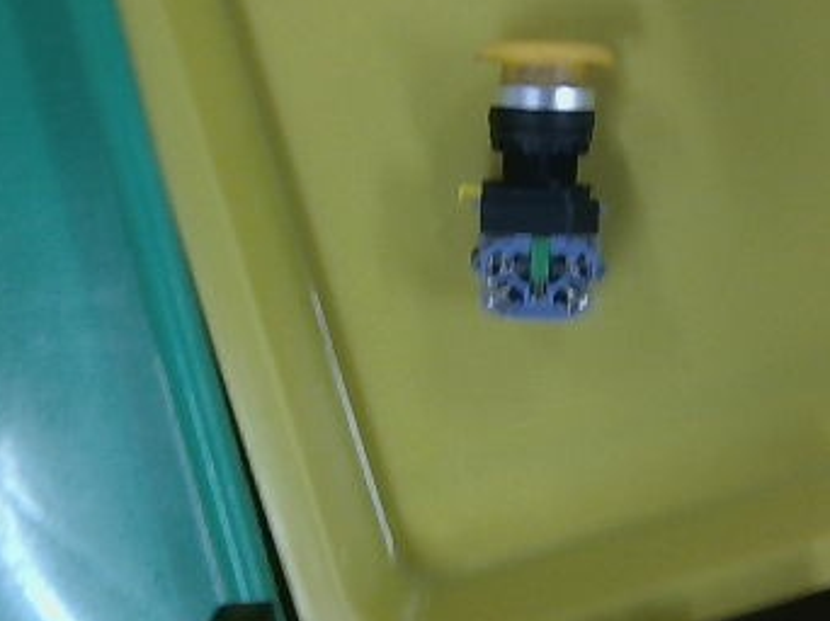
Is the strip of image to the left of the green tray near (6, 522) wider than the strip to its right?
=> No
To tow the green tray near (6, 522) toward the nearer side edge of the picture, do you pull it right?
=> No
